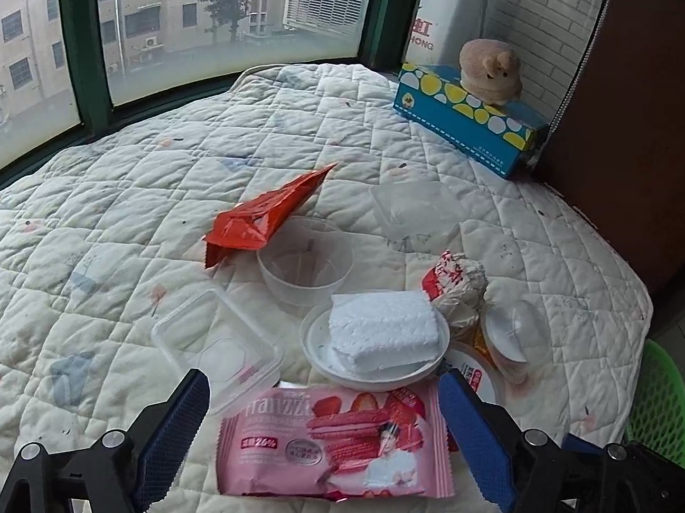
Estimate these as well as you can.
Question: Right or left: which direction should I push the white plastic lid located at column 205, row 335 to close its gap with the photo's centre line?
Answer: Right

Question: If two balls were rolled at equal speed straight from the camera, one to the beige plush toy and one to the white foam block located at column 381, row 330, which object would be hit first, the beige plush toy or the white foam block located at column 381, row 330?
Answer: The white foam block

Question: When adding a border on one side to centre the beige plush toy, which side is left without a border, left or right?
Answer: Left

Question: Once the picture is given a quarter turn to the right, is the red wrapper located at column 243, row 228 positioned higher or lower than the beige plush toy?
Answer: Higher

Question: Which way, right or left in the image, would the white foam block located at column 381, row 330 be shoved if the white plastic lid were pushed straight into it?
Answer: Right

Question: If this picture were rotated 180 degrees, would the red wrapper end up to the right or left of the white foam block located at column 381, row 330?
Answer: Right

